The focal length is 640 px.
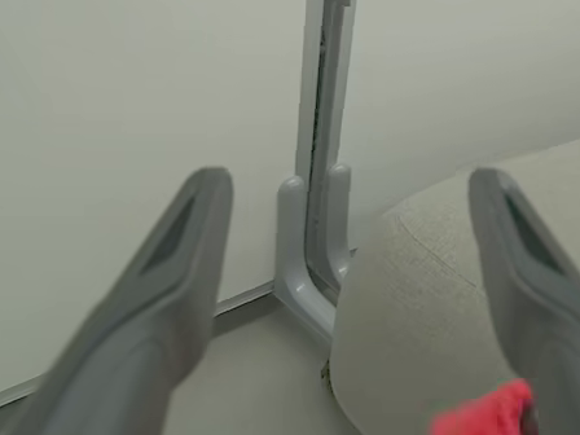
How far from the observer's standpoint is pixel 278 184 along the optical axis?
0.837 meters

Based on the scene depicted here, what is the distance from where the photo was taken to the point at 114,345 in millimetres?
77

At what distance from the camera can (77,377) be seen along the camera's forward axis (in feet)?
0.241

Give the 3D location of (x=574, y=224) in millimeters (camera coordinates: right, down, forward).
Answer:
(251, 7, 538)

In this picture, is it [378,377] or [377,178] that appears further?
[377,178]

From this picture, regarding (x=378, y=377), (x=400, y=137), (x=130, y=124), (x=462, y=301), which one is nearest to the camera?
(x=462, y=301)

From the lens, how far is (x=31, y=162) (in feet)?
2.094

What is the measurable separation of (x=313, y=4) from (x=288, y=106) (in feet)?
0.424

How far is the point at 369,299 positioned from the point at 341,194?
0.314m

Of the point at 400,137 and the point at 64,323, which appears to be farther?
the point at 400,137

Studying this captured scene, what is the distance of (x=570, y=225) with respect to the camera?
53.9cm

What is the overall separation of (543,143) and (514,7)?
333mm

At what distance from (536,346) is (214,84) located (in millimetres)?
663

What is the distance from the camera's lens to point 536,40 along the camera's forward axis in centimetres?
99.5

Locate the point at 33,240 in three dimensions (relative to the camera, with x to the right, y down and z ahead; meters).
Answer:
(-0.256, 0.020, 0.681)

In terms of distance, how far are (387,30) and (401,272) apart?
0.376 meters

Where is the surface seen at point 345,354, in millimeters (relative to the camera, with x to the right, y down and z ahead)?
(58, 137, 662)

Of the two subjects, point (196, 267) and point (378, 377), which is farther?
point (378, 377)

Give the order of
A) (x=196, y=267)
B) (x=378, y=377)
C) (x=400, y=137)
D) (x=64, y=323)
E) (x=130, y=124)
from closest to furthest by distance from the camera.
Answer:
(x=196, y=267)
(x=378, y=377)
(x=130, y=124)
(x=64, y=323)
(x=400, y=137)

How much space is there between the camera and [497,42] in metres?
0.941

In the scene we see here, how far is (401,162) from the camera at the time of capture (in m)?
0.956

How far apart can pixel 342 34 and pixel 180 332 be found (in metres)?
0.732

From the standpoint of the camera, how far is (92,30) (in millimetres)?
604
